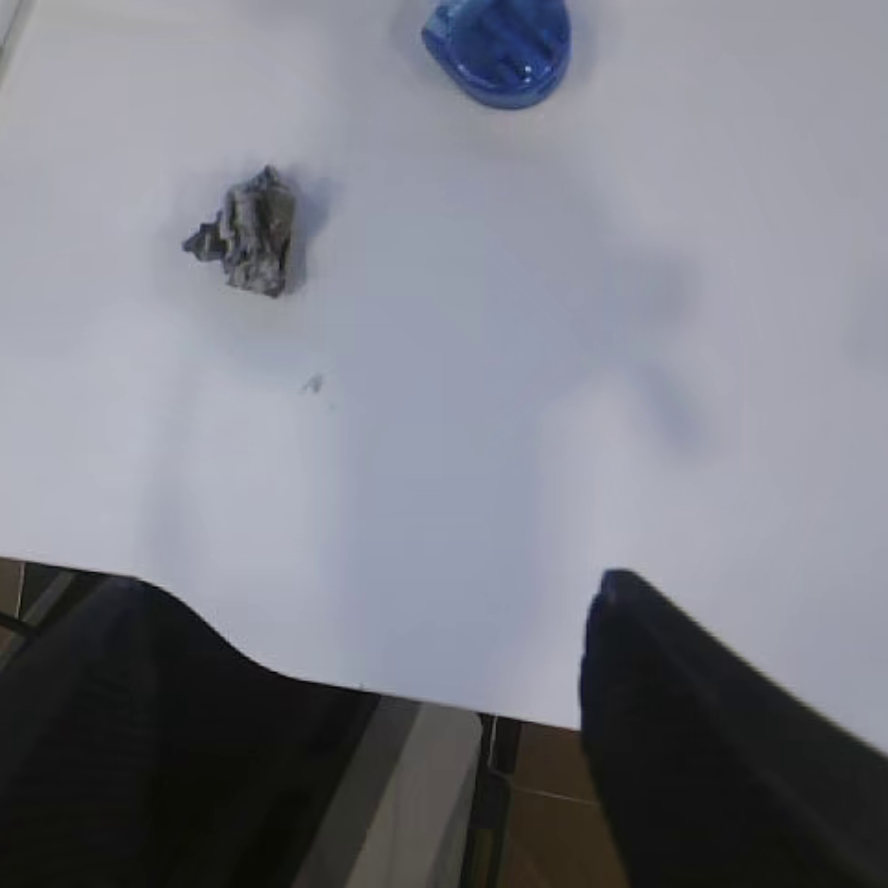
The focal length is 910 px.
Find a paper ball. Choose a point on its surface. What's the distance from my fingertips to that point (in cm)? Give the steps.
Where the fingertips would meet: at (361, 599), depth ≈ 12.1 cm
Paper ball: at (252, 234), depth ≈ 27.4 cm
Ahead = object depth − fingertip depth = 27.4 − 12.1 = 15.3 cm
Right of the fingertips ≈ -3.4 cm
Down from the fingertips ≈ -7.8 cm
Total distance = √(ahead² + right² + down²) = √(15.3² + (-3.4)² + (-7.8)²) = 17.5 cm
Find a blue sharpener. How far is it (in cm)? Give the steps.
Position in the image: (496, 41)
Opposite edges: (431, 55), (570, 55)
Span in the image = 570 − 431 = 139 px
True span ≈ 4.0 cm
Distance from the camera = focal length × true span ÷ span in the image = 910 × 4.0 ÷ 139 = 26.2 cm
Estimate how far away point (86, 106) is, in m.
0.303
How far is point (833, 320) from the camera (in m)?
0.262
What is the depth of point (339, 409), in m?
0.292
